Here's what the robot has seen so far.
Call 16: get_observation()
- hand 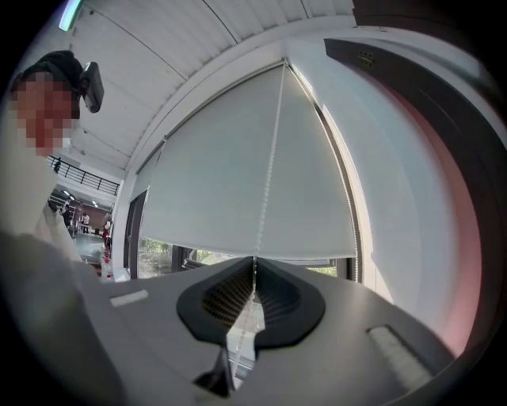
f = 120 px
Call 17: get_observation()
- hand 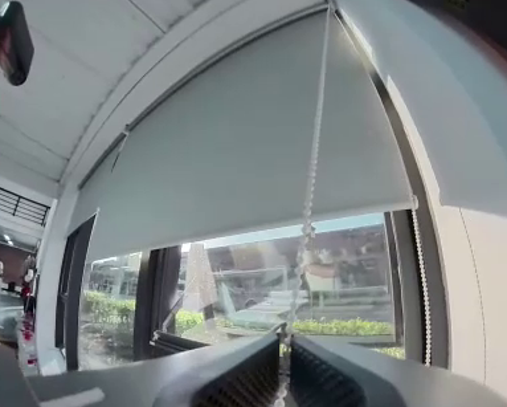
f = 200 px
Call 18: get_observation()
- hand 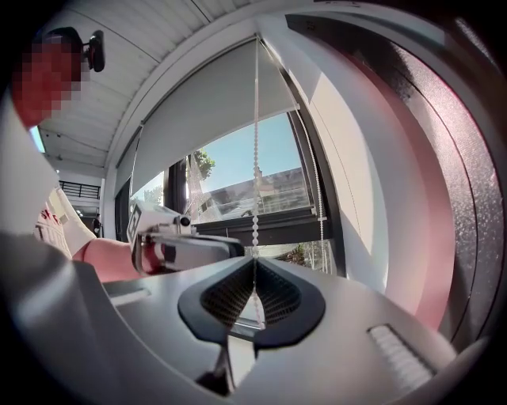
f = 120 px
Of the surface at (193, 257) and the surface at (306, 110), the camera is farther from the surface at (306, 110).
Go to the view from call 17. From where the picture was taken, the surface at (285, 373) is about eight centimetres away.
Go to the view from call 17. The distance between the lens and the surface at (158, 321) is sixty-four centimetres.
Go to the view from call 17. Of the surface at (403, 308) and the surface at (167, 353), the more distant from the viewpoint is the surface at (167, 353).
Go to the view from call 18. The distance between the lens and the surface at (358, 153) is seventeen centimetres.
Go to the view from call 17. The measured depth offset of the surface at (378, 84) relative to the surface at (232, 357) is thirty-eight centimetres.
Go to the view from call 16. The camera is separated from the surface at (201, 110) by ninety-nine centimetres.
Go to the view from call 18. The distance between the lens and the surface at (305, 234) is forty-two centimetres.
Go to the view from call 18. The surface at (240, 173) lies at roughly fifty-nine centimetres from the camera.
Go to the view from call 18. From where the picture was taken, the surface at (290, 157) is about fifty-three centimetres away.
